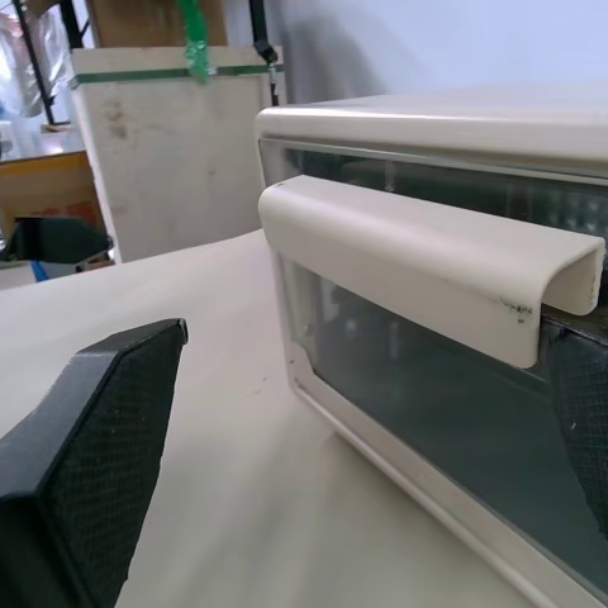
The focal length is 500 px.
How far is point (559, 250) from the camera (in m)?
0.104
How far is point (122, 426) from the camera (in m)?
0.072
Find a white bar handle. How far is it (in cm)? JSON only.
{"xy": [421, 260], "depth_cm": 12.1}
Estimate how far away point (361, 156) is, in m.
0.195
